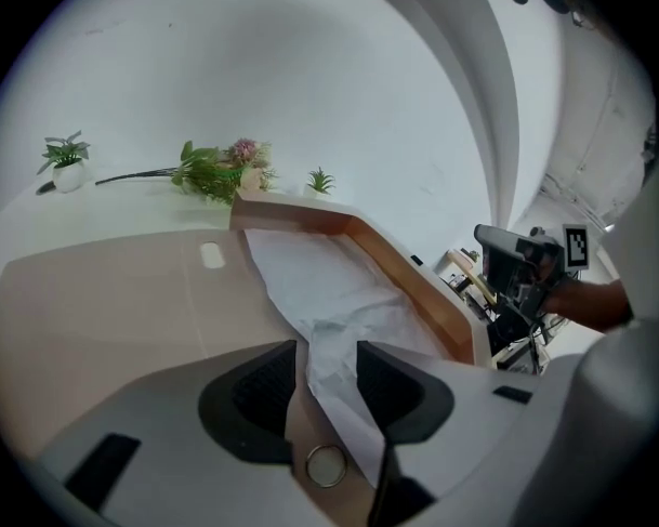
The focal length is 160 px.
### Looking at this photo, is the paper seen at 326,280 or the spot at pixel 312,173 farther from where the picture was taken?
The spot at pixel 312,173

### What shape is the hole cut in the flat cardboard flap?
A rounded oblong

### closest to cam between the spot at pixel 461,178 and the spot at pixel 468,271?
The spot at pixel 461,178

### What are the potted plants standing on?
They are standing on a white surface in front of a white wall.

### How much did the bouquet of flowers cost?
The photo doesn't show what the flowers cost, so I can't tell.

### How far from the camera would you say the spot at pixel 458,253 is?
1283 millimetres

### In this image, which is closer: the spot at pixel 436,198 or the spot at pixel 182,193?
The spot at pixel 182,193

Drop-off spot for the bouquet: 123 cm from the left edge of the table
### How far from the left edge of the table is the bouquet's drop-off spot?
The bouquet's drop-off spot is 123 cm from the left edge of the table.

